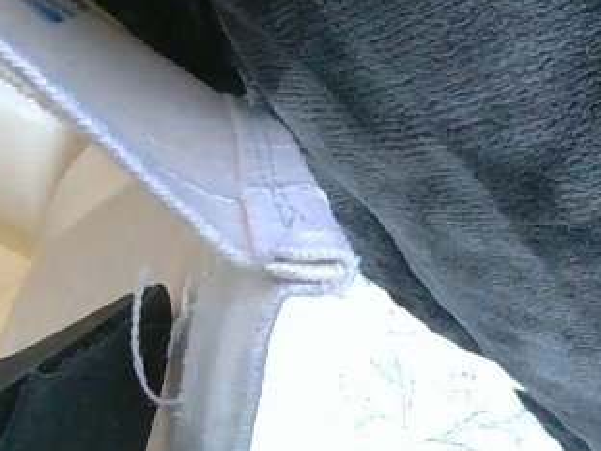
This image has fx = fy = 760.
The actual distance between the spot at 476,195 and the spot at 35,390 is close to 4 inches.
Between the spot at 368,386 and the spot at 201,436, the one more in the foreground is the spot at 201,436.
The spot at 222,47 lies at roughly 10 inches from the camera.
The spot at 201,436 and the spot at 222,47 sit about 6 inches from each other.
